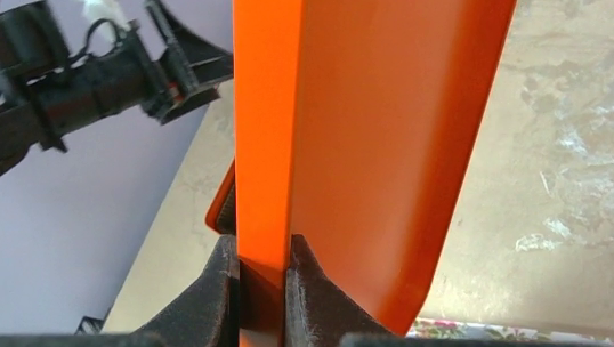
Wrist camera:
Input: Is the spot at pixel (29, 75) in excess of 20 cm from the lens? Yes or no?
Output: yes
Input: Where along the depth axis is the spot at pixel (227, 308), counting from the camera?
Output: 8.9 cm
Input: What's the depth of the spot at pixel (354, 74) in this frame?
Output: 14.8 cm
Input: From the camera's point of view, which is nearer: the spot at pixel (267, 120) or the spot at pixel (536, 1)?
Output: the spot at pixel (267, 120)
